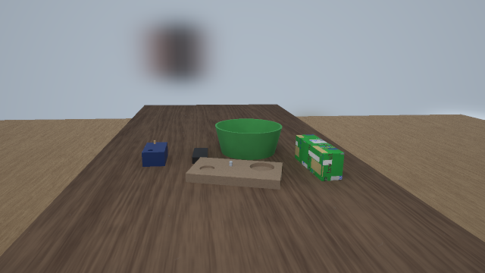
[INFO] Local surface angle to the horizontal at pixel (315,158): 90 deg
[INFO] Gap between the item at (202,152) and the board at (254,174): 0.6 centimeters
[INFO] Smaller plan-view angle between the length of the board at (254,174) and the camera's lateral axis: 9 deg
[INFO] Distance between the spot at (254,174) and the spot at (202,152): 15.7 centimeters
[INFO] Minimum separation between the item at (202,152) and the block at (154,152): 5.1 centimeters
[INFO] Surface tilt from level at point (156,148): 1 deg
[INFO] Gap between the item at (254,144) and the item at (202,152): 2.7 centimeters
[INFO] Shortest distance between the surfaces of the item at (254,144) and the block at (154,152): 10.4 centimeters
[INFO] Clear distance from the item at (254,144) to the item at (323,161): 3.5 centimeters
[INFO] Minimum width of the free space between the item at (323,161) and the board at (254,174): 4.9 centimeters
